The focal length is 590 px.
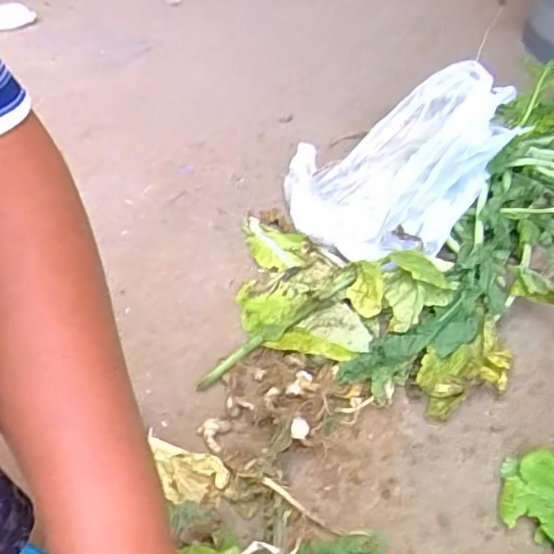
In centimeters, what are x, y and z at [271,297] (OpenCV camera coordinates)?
(-0.5, 2.0, 58.0)

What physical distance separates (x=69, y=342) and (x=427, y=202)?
0.468 m

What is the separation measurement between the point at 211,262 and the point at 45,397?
0.413 metres

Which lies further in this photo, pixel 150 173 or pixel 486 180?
pixel 150 173

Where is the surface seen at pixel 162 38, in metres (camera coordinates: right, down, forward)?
(-0.193, -0.403, 0.990)

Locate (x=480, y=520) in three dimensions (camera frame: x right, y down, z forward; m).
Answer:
(0.150, 0.179, 0.431)

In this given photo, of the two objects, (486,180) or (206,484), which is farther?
(486,180)

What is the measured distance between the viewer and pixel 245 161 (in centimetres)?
73.9

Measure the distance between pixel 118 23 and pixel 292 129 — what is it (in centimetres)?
47.1

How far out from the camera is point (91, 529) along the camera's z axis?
197 mm

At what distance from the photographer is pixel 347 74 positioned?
3.103 ft

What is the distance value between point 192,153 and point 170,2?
1.679 ft

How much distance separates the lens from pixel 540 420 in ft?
1.606

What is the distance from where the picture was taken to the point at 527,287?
21.50 inches

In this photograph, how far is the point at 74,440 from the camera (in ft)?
0.668

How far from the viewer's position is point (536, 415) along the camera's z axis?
0.493m

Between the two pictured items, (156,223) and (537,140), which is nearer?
(537,140)

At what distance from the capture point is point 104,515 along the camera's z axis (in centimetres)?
20.0

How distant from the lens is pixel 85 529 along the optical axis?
197 mm

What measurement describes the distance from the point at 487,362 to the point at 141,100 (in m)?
0.609

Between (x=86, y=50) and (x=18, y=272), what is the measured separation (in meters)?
0.846

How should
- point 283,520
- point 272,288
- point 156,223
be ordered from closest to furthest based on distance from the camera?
point 283,520 → point 272,288 → point 156,223

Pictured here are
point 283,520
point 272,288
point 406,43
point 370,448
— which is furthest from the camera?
point 406,43
